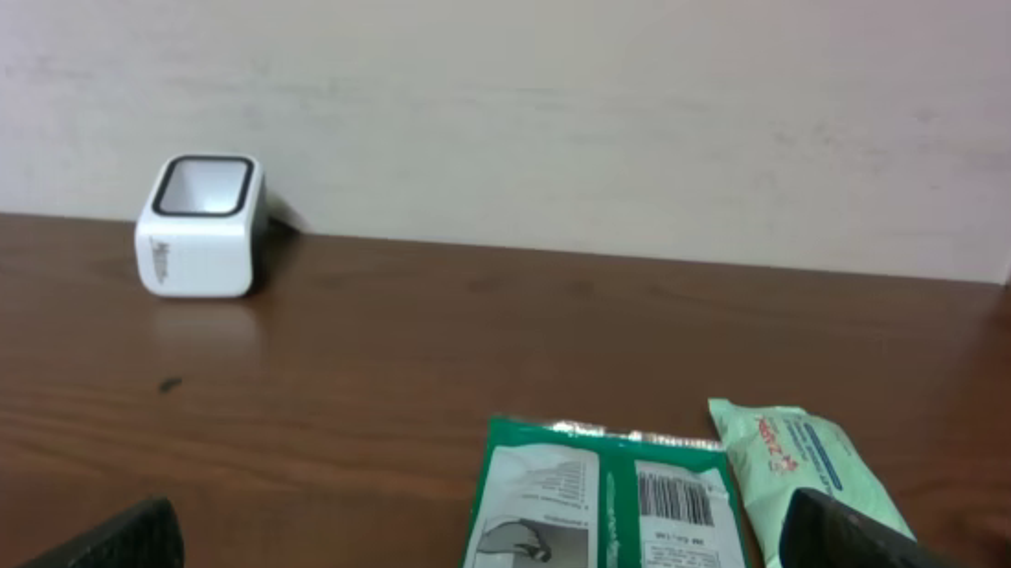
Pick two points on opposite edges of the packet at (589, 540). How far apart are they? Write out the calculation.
Actual size ≈ 13.3 cm
Edge pixels: (467, 540), (741, 540)
Size in pixels = 741 - 467 = 274 px
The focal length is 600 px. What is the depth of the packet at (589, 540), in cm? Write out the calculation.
Depth = focal length × actual size / size in pixels = 600 × 13.3 / 274 = 29.1 cm
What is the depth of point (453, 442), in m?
0.363
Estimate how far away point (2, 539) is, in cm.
28.2
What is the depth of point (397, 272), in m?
0.556
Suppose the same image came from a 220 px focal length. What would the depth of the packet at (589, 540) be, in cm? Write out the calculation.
Depth = focal length × actual size / size in pixels = 220 × 13.3 / 274 = 10.7 cm
